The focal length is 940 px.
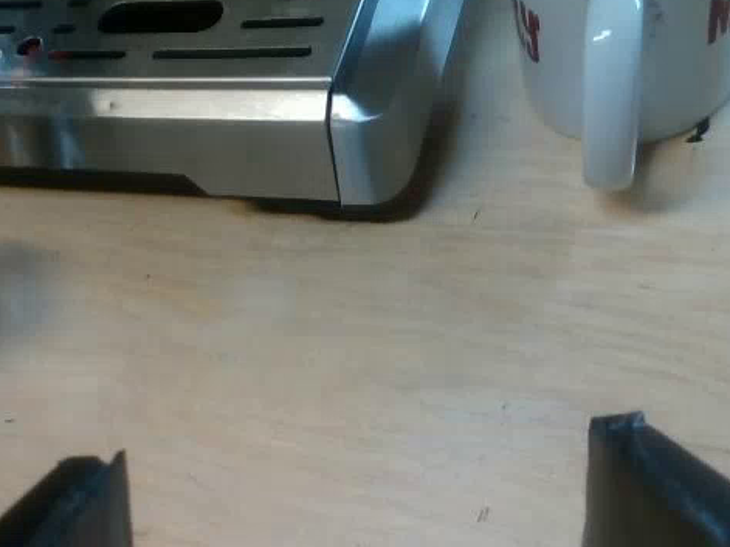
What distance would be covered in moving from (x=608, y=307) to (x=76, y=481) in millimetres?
249

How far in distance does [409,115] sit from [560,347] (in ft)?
0.32

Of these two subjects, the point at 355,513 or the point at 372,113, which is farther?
the point at 372,113

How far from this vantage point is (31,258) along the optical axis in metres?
0.40

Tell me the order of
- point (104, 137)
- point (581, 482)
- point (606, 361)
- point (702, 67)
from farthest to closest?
point (104, 137)
point (702, 67)
point (606, 361)
point (581, 482)

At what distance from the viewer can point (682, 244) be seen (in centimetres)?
32.9

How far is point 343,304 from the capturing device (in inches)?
13.68

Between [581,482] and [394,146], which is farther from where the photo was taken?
[394,146]

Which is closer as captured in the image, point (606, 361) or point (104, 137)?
point (606, 361)

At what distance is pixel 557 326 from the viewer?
0.32 metres

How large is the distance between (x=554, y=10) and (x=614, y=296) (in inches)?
3.85

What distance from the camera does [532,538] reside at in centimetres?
28.1

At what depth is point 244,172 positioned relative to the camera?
359mm

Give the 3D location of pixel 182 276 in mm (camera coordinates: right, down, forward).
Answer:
(-73, 1, 374)

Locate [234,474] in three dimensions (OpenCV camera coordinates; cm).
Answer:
(-4.4, 6.8, 31.7)

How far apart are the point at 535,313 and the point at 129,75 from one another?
177 mm

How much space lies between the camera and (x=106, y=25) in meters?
0.39

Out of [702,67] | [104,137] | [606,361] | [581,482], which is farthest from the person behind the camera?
[104,137]

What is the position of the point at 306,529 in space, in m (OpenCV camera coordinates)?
(-0.019, 0.081, 0.300)

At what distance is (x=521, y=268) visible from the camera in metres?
0.34

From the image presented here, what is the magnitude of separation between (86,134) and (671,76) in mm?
218

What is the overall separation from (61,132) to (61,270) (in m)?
0.06

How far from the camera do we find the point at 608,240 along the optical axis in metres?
0.34
